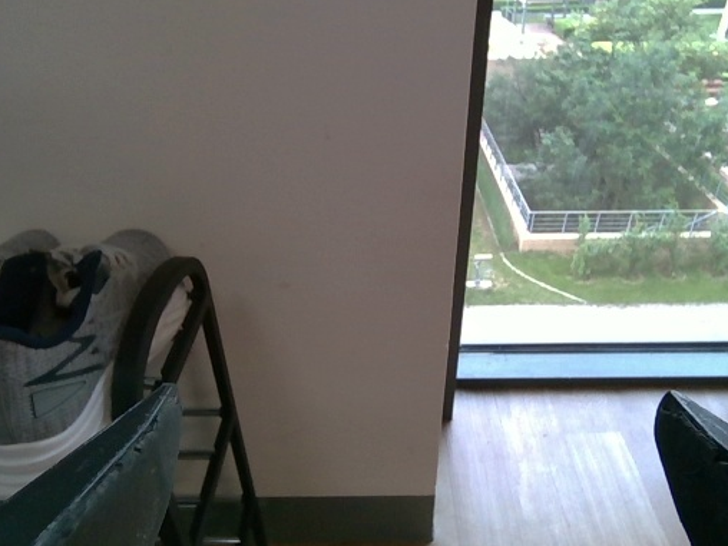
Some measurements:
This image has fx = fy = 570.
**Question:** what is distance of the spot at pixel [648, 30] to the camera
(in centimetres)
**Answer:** 82.5 centimetres

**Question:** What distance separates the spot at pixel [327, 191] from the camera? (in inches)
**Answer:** 21.7 inches

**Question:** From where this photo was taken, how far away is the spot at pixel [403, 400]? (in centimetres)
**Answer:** 70.8 centimetres

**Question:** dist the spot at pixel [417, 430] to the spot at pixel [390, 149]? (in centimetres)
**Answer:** 38.2 centimetres

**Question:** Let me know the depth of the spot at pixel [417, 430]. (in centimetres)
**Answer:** 73.8 centimetres

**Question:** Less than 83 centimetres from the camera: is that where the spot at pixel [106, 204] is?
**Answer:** yep

